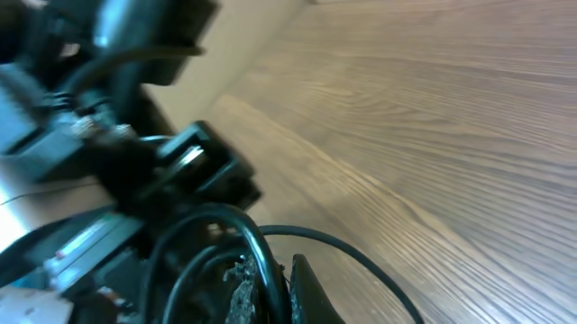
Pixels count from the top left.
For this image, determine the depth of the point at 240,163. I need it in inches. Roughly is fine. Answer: About 6 in from the camera.
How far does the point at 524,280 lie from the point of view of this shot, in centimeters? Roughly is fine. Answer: The depth is 25 cm.
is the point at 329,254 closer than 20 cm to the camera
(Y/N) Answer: N
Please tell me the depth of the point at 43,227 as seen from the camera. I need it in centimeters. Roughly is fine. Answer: 8 cm or so.
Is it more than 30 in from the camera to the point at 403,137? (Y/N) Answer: N
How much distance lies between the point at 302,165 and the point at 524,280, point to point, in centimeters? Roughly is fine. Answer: They're about 32 cm apart.
